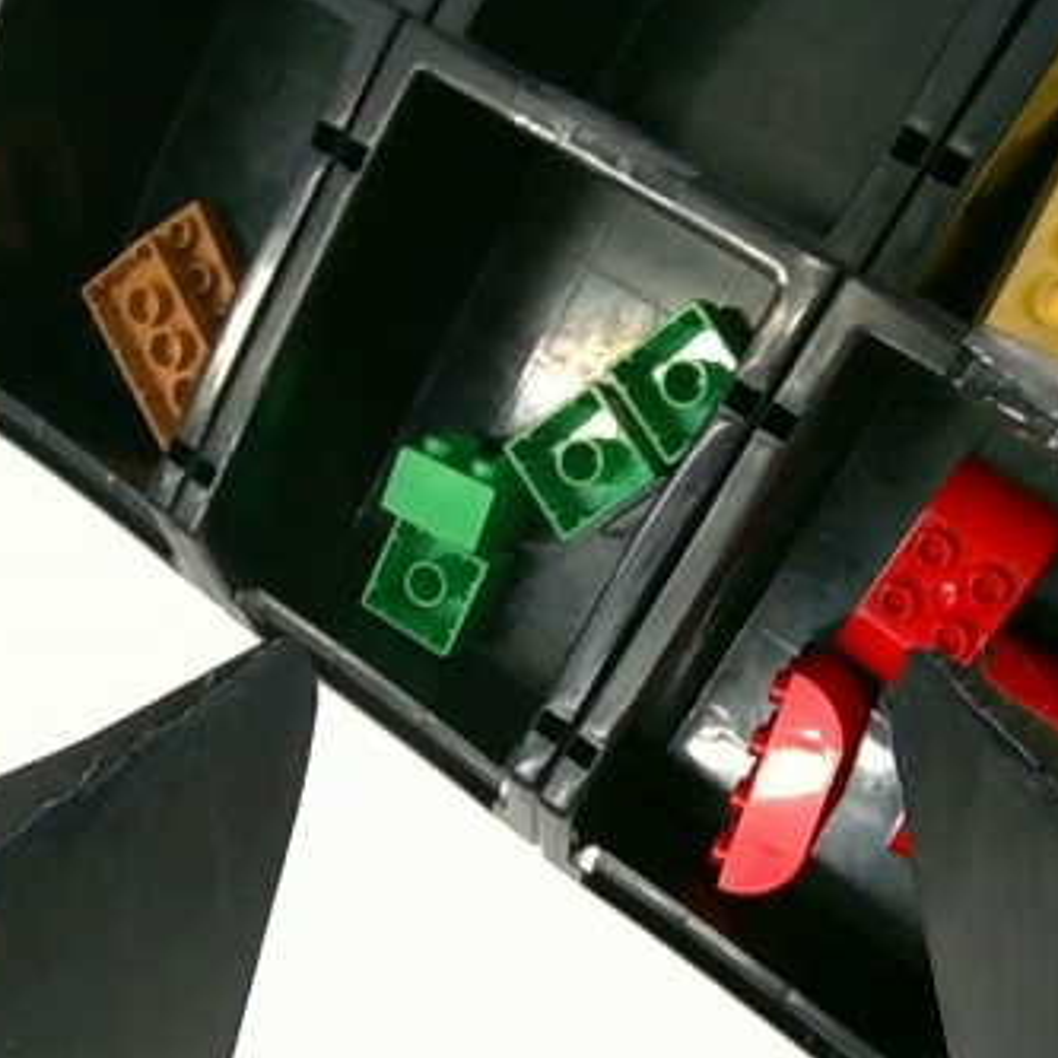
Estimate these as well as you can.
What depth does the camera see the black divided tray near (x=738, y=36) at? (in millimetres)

Estimated at 346 mm.

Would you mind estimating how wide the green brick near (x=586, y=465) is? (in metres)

Probably around 0.033 m.

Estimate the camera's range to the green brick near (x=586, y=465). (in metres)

0.350 m from the camera.

